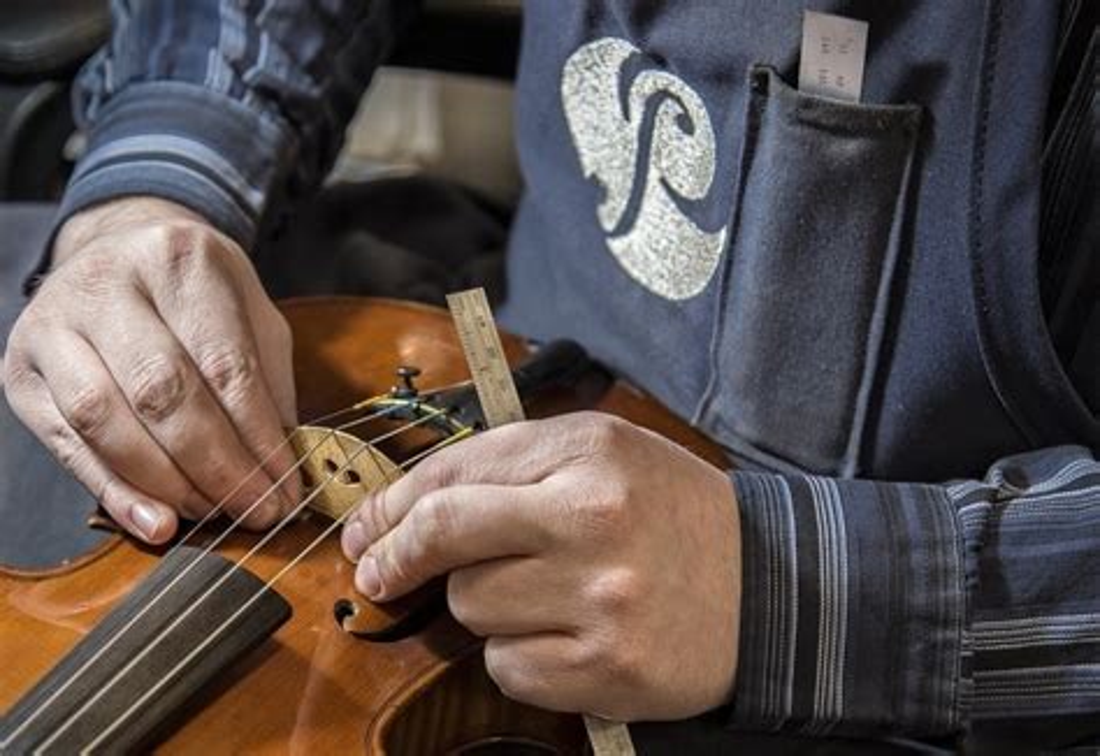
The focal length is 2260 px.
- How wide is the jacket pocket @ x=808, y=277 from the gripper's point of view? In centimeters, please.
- My estimate is 5.9 cm.
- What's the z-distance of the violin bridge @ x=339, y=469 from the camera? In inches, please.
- Approximately 32.1 in.
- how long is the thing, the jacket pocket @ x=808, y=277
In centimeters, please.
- I'd put the jacket pocket @ x=808, y=277 at 13.5 cm.
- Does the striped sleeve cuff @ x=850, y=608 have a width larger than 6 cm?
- Yes.
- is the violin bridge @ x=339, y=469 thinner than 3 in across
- Yes.
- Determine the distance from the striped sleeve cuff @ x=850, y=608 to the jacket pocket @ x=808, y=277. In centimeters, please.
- Roughly 13.2 cm.
